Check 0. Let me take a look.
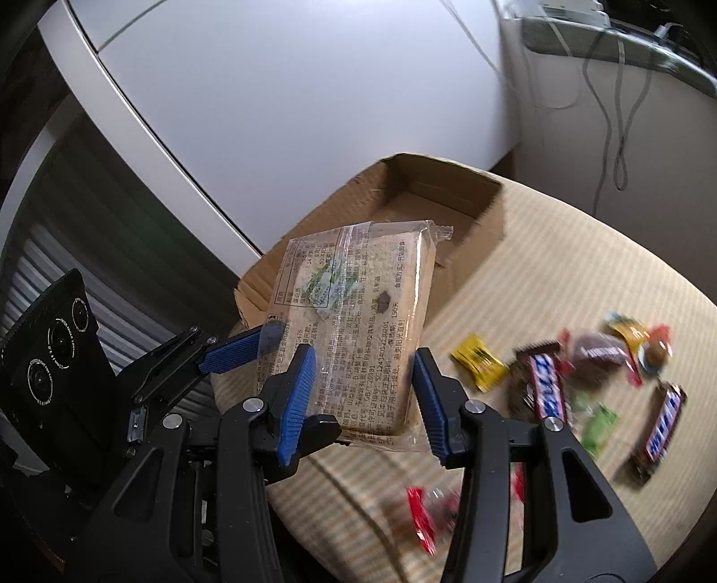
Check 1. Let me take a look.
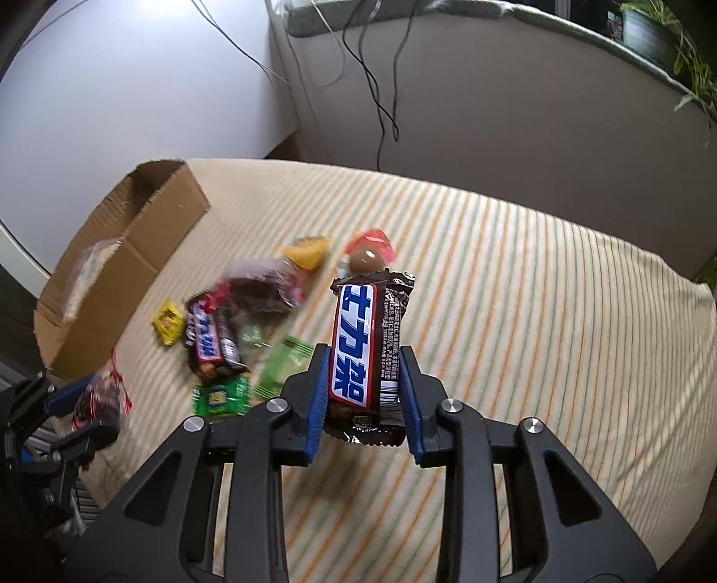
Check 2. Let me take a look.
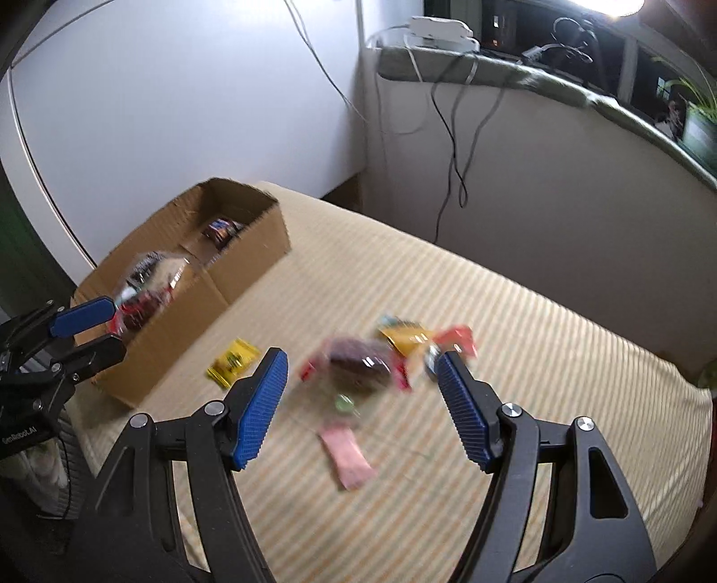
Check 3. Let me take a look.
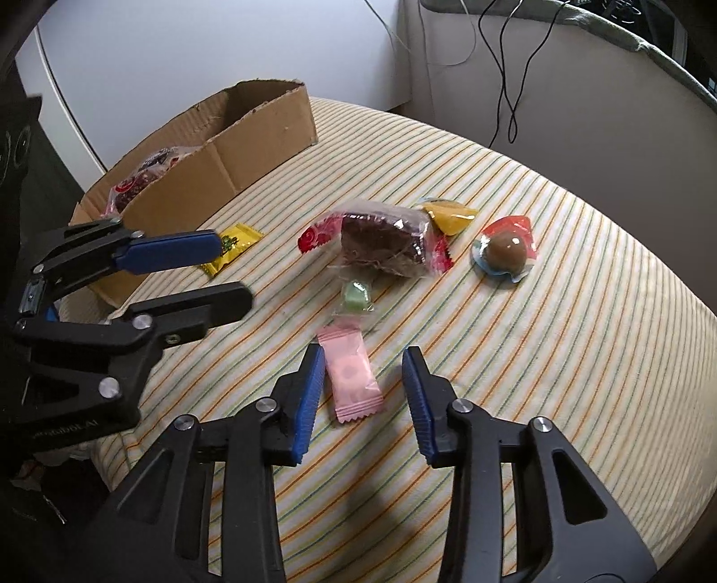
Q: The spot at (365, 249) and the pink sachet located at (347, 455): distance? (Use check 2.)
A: ~0.202 m
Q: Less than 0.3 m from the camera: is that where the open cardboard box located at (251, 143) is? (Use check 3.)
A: yes
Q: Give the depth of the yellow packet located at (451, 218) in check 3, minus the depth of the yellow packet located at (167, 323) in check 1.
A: -0.049 m
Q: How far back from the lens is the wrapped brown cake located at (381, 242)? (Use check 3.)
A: ~0.132 m
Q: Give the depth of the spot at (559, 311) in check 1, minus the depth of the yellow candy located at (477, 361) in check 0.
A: -0.042 m
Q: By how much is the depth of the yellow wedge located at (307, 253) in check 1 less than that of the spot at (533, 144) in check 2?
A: 0.193 m
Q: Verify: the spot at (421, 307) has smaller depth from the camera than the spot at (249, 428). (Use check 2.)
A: no
